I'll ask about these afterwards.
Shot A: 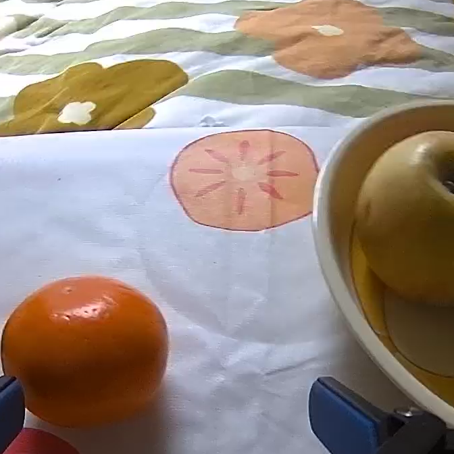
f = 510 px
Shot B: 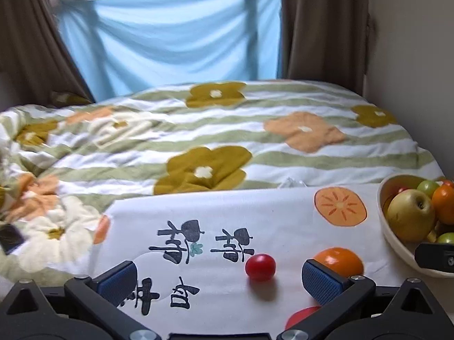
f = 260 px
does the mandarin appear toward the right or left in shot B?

right

